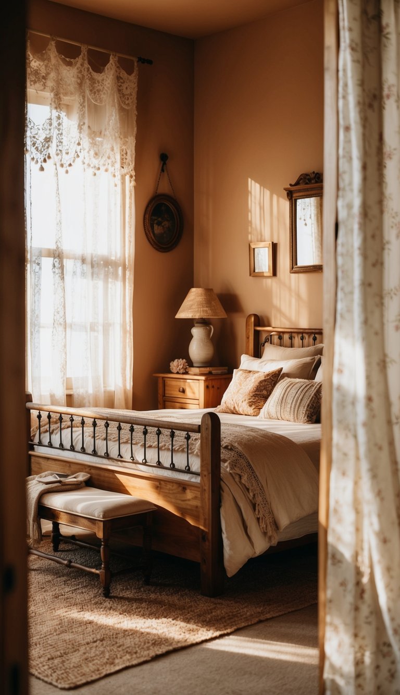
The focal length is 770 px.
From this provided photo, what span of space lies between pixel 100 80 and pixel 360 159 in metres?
4.02

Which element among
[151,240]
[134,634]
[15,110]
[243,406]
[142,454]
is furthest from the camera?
[151,240]

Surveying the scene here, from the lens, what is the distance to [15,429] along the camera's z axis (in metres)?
1.52

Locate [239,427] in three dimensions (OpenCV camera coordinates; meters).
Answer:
(0.21, 0.42, 4.03)

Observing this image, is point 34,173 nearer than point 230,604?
No

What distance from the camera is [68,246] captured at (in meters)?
5.62

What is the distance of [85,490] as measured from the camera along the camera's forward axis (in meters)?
3.95

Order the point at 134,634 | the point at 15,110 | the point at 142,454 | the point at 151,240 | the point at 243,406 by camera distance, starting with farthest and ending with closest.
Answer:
the point at 151,240
the point at 243,406
the point at 142,454
the point at 134,634
the point at 15,110

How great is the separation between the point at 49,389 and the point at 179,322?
1.48 meters

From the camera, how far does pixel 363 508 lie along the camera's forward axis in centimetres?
220

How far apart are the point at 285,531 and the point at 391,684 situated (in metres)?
1.53

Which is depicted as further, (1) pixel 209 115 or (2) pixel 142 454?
(1) pixel 209 115

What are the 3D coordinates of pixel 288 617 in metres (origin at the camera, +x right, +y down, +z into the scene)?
(0.38, 1.17, 3.37)

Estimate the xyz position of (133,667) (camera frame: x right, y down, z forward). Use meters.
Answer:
(-0.25, 1.18, 2.86)

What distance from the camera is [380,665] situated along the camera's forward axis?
7.23 feet

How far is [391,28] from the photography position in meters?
2.24

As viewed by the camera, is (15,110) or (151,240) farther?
(151,240)

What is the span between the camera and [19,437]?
153cm

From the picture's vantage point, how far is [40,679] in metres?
2.77

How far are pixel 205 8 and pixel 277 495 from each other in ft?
12.7

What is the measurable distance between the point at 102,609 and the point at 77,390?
2.45 meters

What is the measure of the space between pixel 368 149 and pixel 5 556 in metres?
1.50

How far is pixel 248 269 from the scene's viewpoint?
619 centimetres
